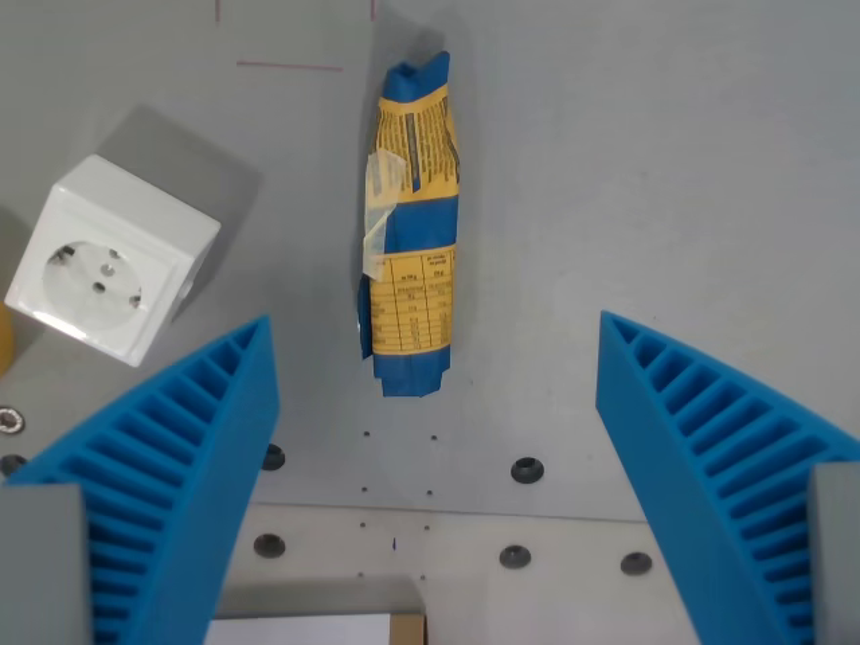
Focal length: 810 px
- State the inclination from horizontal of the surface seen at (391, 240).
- roughly 7°
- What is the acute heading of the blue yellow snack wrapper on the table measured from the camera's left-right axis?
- roughly 88°
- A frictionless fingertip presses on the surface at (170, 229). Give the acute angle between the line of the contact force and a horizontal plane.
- roughly 1°
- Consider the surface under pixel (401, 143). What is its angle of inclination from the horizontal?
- roughly 15°
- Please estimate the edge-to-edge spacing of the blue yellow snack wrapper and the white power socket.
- roughly 6.6 cm
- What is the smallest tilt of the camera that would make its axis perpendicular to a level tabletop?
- roughly 25°
